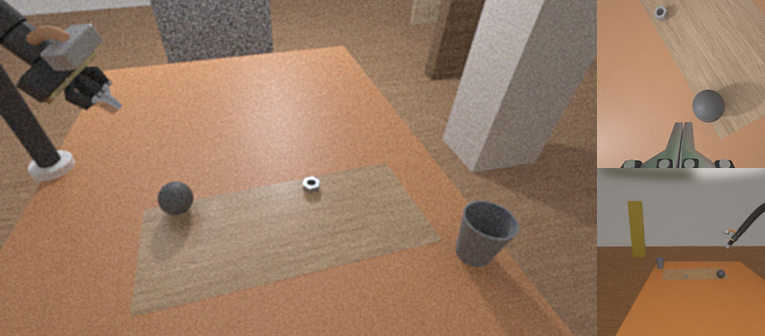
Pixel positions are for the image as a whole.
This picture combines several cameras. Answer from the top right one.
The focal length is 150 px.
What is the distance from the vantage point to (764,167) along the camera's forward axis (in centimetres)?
27.8

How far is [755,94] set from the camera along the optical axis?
304mm

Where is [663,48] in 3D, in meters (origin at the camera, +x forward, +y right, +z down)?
(0.401, -0.044, -0.093)

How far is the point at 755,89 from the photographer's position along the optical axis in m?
0.31

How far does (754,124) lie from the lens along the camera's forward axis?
0.30 metres

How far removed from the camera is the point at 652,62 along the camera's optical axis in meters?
0.41

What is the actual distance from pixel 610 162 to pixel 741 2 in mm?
514

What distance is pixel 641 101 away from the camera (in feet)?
1.31

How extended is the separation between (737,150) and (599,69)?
427 millimetres

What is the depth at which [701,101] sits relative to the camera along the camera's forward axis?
278 millimetres

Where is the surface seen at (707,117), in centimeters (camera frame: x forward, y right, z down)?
(27.4, 4.9, 6.1)

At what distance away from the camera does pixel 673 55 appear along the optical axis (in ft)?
1.27
